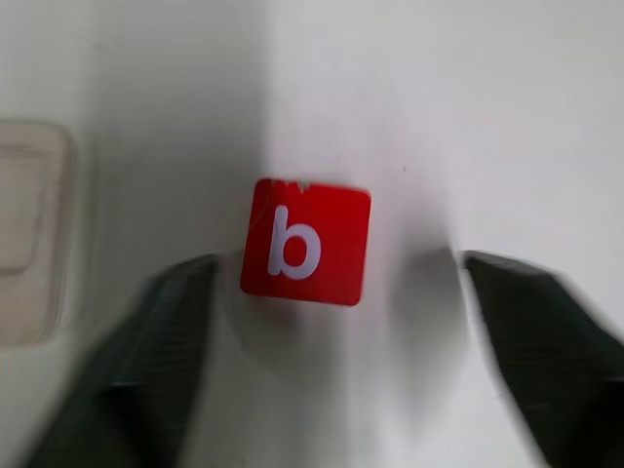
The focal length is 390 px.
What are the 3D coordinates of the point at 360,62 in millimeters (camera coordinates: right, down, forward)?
(17, -53, 118)

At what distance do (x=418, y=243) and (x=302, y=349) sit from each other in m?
0.043

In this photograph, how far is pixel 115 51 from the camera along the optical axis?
0.115 m

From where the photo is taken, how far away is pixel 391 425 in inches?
4.01

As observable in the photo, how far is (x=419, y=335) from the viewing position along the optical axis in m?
0.105

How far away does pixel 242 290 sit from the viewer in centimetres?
9.7

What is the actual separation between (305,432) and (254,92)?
0.318 feet

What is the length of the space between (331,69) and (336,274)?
2.50 inches

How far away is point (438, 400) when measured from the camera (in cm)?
10.3

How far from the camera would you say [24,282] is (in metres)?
0.100

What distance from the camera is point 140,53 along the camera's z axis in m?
0.115

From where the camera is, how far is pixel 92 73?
0.370ft

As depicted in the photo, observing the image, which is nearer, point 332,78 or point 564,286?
point 564,286

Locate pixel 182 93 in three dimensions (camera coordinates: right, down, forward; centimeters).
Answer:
(-3.7, -4.2, 11.4)

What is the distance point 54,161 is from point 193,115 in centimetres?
4.0

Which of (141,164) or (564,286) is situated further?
(141,164)

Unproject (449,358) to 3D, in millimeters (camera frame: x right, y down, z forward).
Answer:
(39, 34, 104)

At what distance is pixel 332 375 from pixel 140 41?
113mm

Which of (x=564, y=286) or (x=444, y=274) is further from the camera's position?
(x=444, y=274)

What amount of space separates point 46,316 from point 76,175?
0.126 ft

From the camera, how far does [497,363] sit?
8.5 cm
